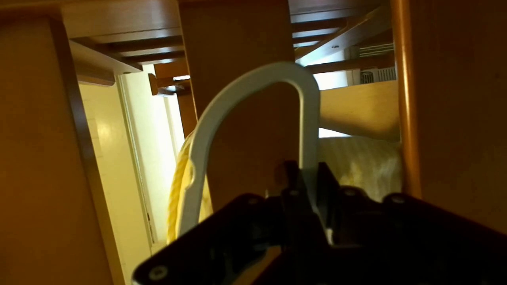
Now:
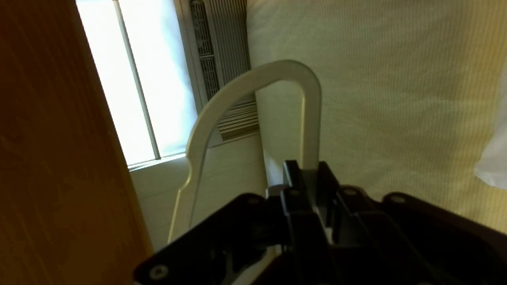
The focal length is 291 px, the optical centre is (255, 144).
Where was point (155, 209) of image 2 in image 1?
hidden
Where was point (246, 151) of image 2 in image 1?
hidden
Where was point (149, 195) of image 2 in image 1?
hidden
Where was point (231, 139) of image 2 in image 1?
hidden
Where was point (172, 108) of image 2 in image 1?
hidden
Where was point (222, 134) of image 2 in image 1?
hidden
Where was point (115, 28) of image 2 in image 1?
hidden
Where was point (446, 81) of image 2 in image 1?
out of view
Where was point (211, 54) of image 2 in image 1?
hidden
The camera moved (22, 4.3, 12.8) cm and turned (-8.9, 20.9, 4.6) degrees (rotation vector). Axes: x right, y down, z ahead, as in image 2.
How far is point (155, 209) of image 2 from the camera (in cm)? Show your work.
Match in image 1: hidden, so can't triangulate
Depth ≈ 127.7 cm
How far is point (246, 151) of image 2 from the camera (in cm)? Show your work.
Match in image 1: hidden, so can't triangulate
Depth ≈ 144.4 cm
